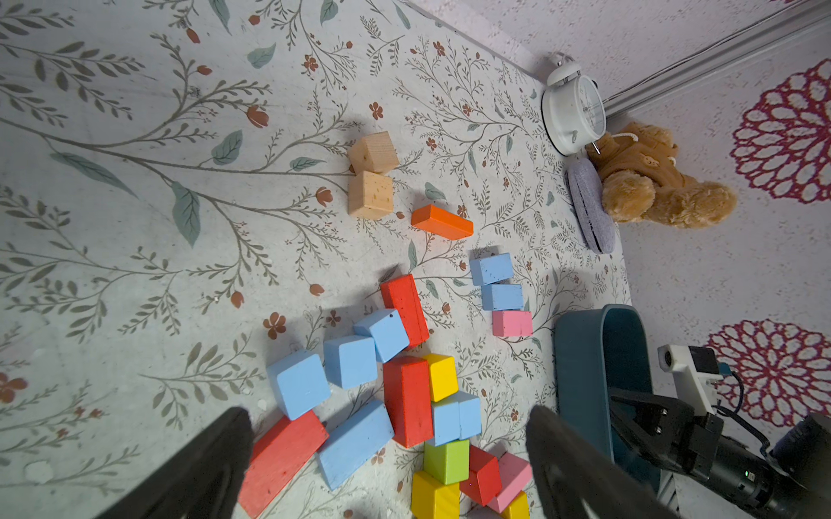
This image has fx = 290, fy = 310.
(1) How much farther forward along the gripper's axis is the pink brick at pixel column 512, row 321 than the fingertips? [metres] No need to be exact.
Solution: 0.22 m
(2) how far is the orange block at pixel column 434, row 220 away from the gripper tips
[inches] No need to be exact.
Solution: 8 in
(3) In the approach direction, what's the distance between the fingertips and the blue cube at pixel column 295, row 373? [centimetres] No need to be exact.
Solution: 8 cm
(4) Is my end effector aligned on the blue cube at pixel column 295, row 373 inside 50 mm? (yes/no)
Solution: no
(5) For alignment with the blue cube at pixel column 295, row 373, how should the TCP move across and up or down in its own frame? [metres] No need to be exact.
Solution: 0.07 m left, 0.06 m down
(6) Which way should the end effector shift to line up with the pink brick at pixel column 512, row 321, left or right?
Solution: right
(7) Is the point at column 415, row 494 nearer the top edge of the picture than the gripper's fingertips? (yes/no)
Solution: no
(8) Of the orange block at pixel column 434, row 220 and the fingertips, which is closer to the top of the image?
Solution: the orange block at pixel column 434, row 220
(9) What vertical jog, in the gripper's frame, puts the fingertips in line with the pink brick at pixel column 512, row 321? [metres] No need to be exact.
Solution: 0.14 m down
